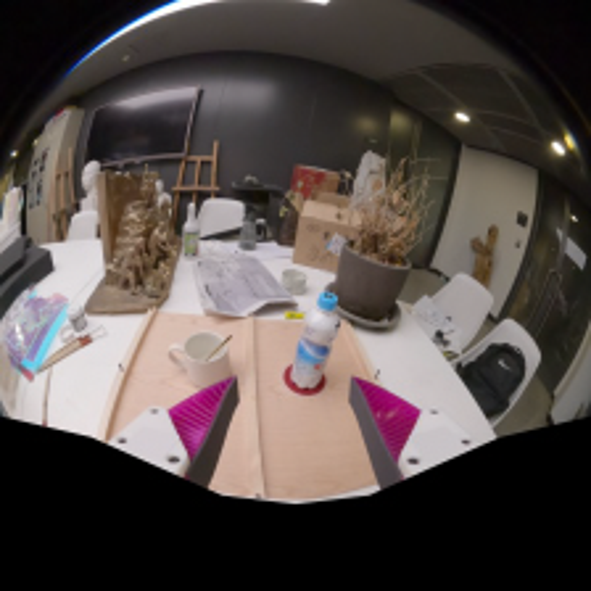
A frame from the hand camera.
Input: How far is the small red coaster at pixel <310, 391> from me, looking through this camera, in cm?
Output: 44.0
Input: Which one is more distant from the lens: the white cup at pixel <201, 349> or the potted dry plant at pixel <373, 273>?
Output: potted dry plant
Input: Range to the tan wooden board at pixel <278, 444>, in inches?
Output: 12.9
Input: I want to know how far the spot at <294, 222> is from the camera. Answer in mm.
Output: 1378
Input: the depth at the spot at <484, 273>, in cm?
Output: 236.8
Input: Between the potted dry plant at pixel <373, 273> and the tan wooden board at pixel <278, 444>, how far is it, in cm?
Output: 47.8
